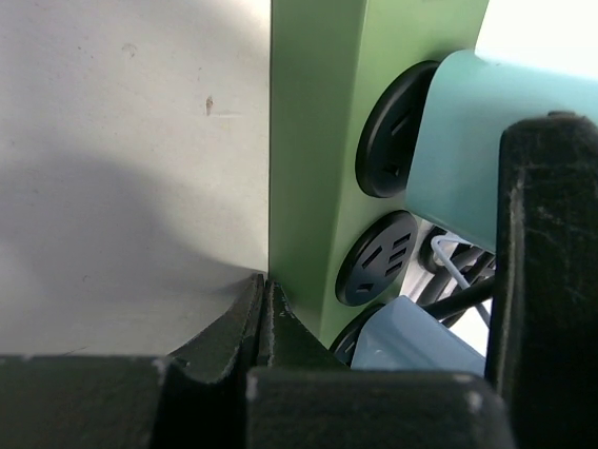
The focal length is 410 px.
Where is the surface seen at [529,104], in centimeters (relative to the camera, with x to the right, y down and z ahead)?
(5.0, -2.6, 9.3)

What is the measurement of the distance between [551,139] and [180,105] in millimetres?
78

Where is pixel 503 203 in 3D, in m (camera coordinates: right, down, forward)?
(0.041, -0.004, 0.084)

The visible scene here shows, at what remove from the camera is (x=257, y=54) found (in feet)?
0.334

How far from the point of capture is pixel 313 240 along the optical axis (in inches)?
5.01

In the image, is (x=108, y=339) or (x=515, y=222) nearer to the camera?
(x=515, y=222)

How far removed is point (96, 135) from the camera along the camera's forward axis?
86mm

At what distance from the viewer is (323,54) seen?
0.314 ft

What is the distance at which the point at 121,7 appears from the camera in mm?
77

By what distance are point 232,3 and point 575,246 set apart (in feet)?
0.278

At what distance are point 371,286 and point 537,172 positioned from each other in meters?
0.075

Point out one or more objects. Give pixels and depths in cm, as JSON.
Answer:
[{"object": "green power strip", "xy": [316, 141], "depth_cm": 10.9}]

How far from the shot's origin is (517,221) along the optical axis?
81 mm

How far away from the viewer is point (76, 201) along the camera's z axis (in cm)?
9.0

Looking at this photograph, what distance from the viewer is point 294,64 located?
0.102 meters

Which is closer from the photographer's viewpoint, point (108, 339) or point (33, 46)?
point (33, 46)

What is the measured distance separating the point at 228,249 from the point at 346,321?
57 mm
